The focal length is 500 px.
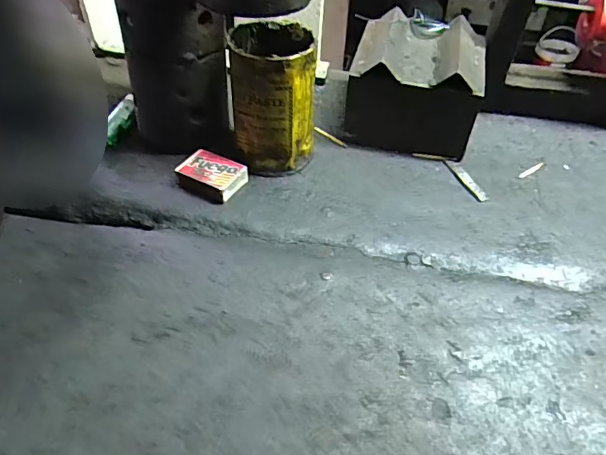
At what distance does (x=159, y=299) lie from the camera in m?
0.36

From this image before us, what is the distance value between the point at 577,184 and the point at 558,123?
0.323 feet

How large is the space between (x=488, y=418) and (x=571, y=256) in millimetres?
164

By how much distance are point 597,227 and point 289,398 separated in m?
0.30

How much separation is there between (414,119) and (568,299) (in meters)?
0.20

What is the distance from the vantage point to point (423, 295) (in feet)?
1.19

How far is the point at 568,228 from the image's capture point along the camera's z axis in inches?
16.52

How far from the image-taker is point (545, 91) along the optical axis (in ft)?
1.69

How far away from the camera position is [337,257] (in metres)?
0.39

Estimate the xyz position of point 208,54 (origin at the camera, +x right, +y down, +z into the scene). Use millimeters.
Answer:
(-80, -147, 425)

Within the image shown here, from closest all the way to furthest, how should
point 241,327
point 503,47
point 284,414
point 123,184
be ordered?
point 284,414 → point 241,327 → point 123,184 → point 503,47

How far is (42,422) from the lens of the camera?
30.0 centimetres

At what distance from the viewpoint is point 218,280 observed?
1.227 ft

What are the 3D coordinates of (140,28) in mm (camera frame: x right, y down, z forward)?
(-132, -162, 405)

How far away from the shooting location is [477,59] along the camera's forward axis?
1.529ft

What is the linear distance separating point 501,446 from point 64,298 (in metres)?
0.31

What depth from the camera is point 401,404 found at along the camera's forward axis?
307 millimetres

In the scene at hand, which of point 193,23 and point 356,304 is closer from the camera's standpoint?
point 356,304

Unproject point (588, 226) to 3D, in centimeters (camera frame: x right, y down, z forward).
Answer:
(24.2, -0.1, 42.3)

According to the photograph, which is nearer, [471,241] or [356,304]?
[356,304]

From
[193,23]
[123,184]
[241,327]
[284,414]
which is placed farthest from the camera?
[123,184]

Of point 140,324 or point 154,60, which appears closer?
point 140,324

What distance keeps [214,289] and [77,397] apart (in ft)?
0.37
